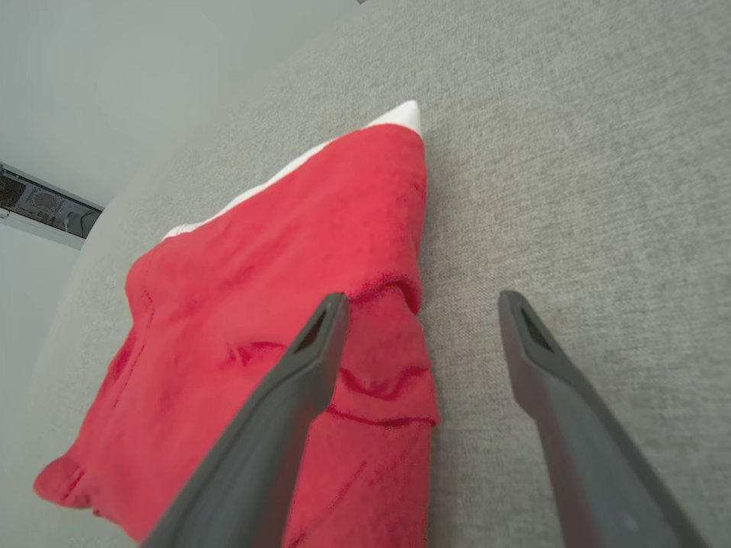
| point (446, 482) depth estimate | 11.7 cm |
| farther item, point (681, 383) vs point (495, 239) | point (495, 239) |
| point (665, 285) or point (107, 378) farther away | point (107, 378) |
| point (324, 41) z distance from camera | 30.5 cm |
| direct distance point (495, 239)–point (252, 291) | 9.4 cm |
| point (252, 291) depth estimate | 15.1 cm |
